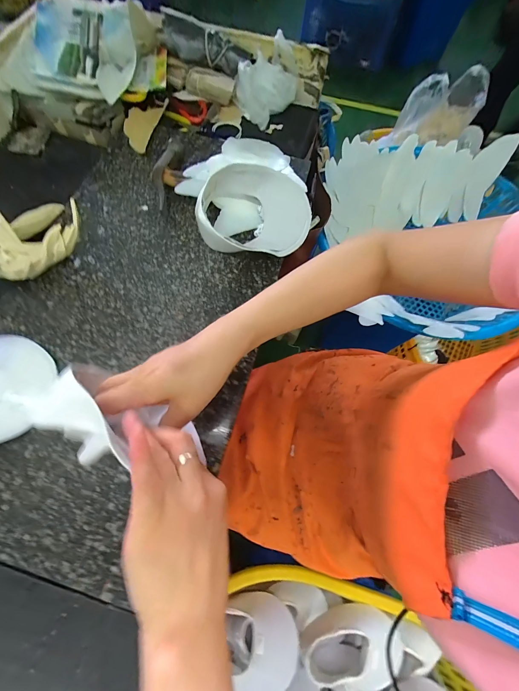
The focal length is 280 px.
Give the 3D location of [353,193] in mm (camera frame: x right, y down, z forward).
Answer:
(248, -403, 735)

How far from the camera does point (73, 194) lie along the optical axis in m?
0.437

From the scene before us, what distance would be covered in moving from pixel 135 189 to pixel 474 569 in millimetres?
576

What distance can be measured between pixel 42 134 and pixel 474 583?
80.4 cm

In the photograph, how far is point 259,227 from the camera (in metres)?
0.412

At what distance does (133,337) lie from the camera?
1.180 feet

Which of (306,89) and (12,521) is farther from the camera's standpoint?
(306,89)

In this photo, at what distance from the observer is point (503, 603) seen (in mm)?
153

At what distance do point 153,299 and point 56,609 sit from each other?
34.0 cm

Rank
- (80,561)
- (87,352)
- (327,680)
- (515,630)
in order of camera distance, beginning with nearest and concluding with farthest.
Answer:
1. (515,630)
2. (80,561)
3. (87,352)
4. (327,680)

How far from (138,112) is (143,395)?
1.747ft

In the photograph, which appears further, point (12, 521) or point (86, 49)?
point (86, 49)

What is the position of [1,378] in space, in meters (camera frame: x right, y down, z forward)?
(-0.284, 0.036, 0.305)

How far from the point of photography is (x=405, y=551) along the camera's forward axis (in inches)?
7.79

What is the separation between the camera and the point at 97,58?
454 millimetres

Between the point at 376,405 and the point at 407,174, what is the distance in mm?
690

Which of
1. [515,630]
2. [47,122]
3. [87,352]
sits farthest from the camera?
[47,122]

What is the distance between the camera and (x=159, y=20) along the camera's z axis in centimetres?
47.4

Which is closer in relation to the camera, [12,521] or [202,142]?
[12,521]

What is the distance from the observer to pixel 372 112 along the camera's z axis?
151.8cm

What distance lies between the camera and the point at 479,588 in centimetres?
16.3

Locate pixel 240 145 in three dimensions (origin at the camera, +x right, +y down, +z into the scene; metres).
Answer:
(-0.033, -0.345, 0.479)

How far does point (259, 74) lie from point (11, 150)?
17.66 inches
